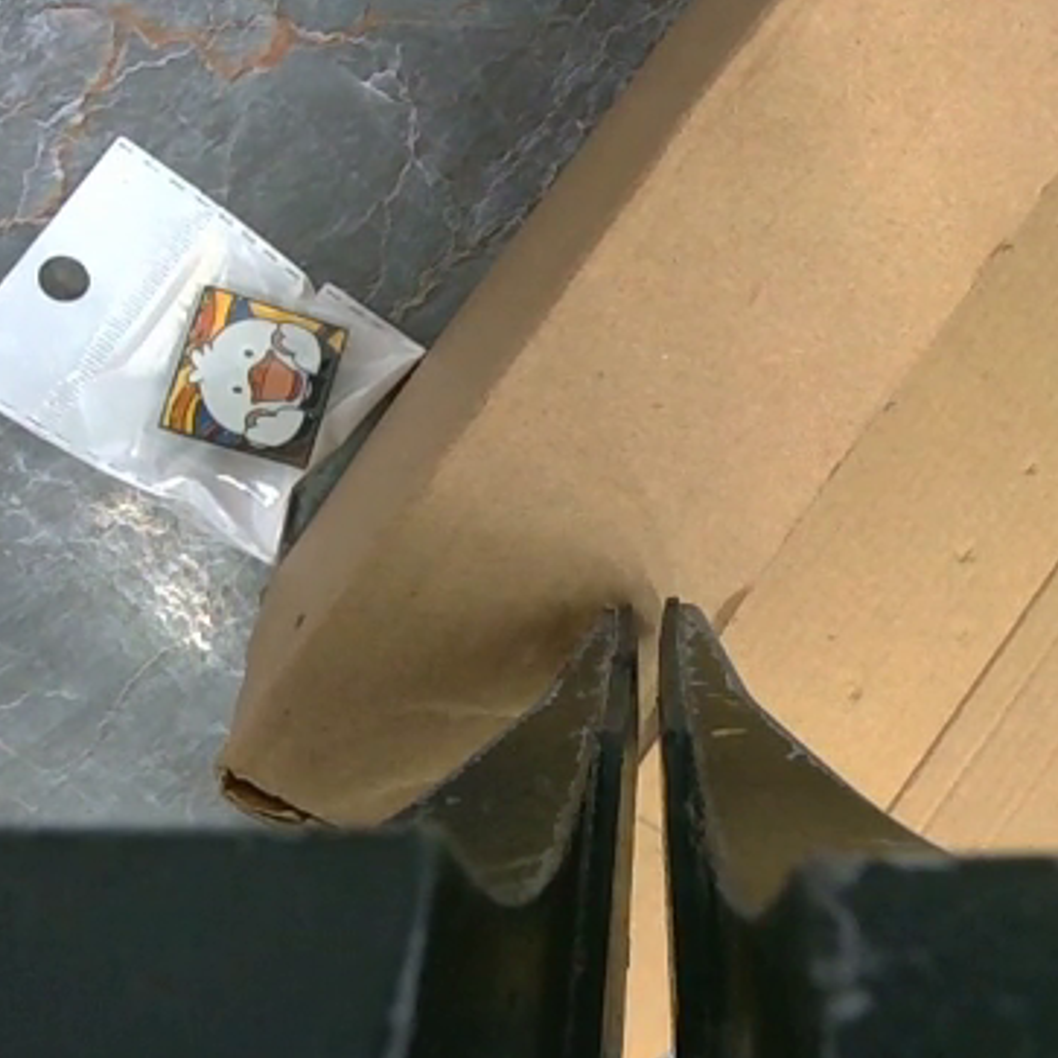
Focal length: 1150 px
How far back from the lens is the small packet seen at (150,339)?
204 millimetres

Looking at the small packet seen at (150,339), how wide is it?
61 millimetres

